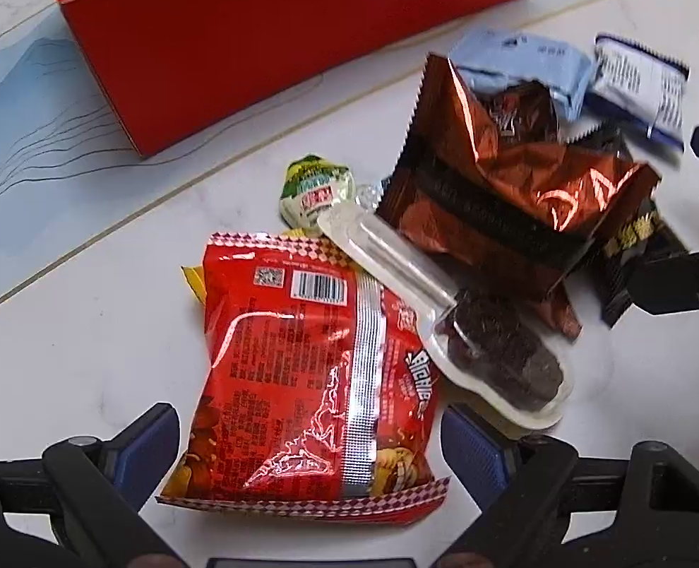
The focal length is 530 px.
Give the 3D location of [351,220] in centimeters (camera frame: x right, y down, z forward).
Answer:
(0.1, -2.4, 20.5)

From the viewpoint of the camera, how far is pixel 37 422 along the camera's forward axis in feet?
0.68

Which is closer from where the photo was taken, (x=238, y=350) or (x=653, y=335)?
(x=238, y=350)

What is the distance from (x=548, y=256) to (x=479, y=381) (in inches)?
2.01

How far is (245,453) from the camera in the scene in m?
0.16

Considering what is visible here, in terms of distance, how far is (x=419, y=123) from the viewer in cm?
19.3

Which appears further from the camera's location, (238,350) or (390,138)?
(390,138)

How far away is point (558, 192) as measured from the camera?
17.8cm

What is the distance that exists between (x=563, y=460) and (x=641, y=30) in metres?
0.35

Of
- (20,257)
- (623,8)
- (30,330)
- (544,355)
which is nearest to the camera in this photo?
(544,355)

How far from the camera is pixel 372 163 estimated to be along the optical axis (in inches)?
10.22

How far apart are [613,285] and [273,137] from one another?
184mm

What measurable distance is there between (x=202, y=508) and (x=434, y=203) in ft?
0.44

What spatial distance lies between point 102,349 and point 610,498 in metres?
0.21

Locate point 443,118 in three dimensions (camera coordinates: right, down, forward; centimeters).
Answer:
(3.5, -6.1, 18.6)

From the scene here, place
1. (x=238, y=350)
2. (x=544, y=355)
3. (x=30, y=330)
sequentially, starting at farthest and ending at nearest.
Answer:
1. (x=30, y=330)
2. (x=544, y=355)
3. (x=238, y=350)

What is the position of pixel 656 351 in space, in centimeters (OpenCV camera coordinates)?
(13.7, 3.0, 20.6)

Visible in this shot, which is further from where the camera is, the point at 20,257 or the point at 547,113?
the point at 20,257

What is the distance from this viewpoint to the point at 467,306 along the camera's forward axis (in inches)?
7.70

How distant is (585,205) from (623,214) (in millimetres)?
19

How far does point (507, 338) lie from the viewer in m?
0.19

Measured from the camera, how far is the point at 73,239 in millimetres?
251

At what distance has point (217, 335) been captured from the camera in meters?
0.17
